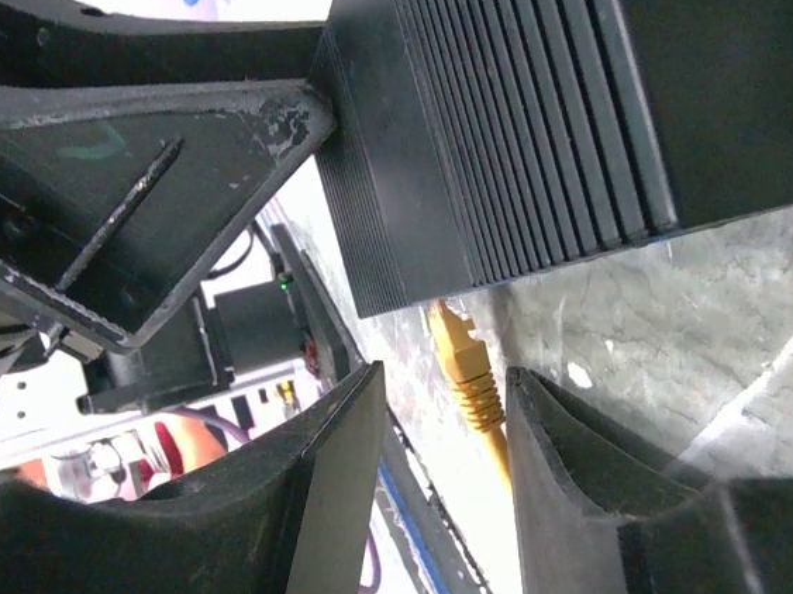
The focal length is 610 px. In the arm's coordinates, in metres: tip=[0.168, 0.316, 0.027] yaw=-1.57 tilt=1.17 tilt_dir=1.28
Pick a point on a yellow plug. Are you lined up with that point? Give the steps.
Yellow plug: pixel (462, 354)
Spot straight below the gripper: (467, 372)
Offset right in the image ≈ -0.003 m
Offset up in the image ≈ 0.003 m
Image right, in the arm's axes = (cos(yaw), sin(yaw)) = (cos(-1.57), sin(-1.57)) = (0.001, -1.000)
Image up, in the arm's axes = (-sin(yaw), cos(yaw)) = (1.000, 0.001)
Move = offset right * image right + offset up * image up = -0.003 * (0.001, -1.000) + 0.003 * (1.000, 0.001) = (0.003, 0.003) m
Goal = tip + move = (0.168, 0.316) + (0.003, 0.003) = (0.171, 0.319) m
Length of the move = sqrt(0.003^2 + 0.003^2) = 0.004 m
Lined up (within 0.02 m)? 0.004 < 0.02, so yes
